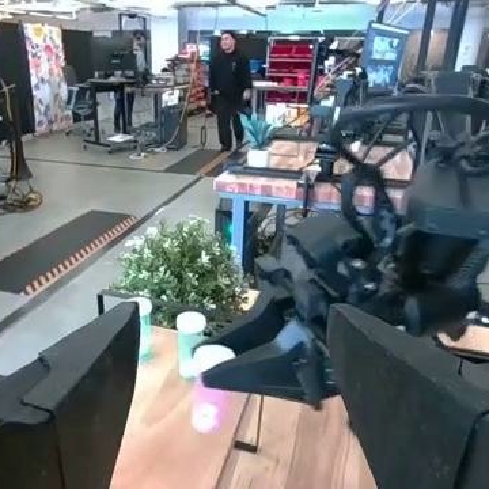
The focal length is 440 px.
[request] What is the projected distance from the fingertips to the white cap at x=213, y=353 along the approach direction? (in cm)
[reply] approx. 17.7 cm
[request] The white cap at x=213, y=353: how far above or below the gripper axis, as the wrist camera sees it? (in cm)
[reply] down: 12.6 cm
[request] lateral delta fingertips to the white cap at x=213, y=353
(in cm)
[reply] left: 0.3 cm
